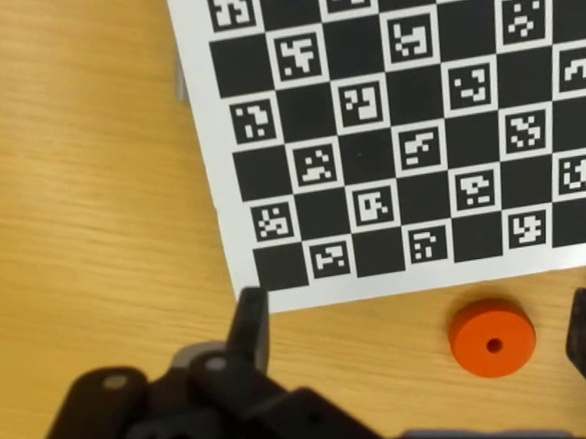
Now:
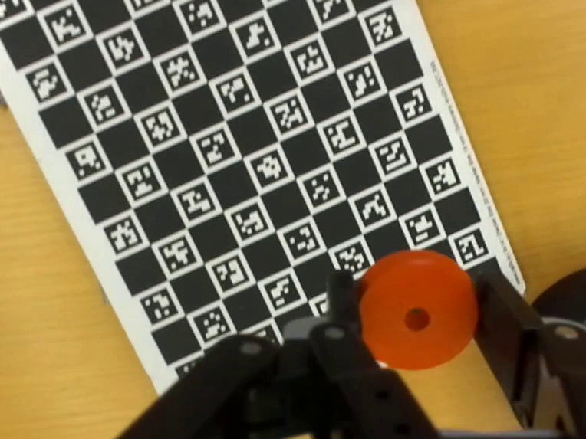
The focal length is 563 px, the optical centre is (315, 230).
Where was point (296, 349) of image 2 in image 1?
on the gripper
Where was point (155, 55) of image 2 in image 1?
out of view
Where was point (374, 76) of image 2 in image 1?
out of view
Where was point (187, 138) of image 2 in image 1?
out of view
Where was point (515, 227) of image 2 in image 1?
out of view
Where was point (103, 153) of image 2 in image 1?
out of view
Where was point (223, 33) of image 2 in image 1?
out of view
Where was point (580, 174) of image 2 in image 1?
out of view
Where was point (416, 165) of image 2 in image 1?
out of view
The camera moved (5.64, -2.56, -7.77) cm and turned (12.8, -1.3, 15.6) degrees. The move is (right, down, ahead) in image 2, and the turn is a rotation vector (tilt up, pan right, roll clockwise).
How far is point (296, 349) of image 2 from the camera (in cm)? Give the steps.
In image 1: it moves with the camera, so can't triangulate
Depth by eye ≈ 12.7 cm
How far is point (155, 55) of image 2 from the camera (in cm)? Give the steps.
In image 1: out of view, so can't triangulate
Depth by eye ≈ 27.1 cm
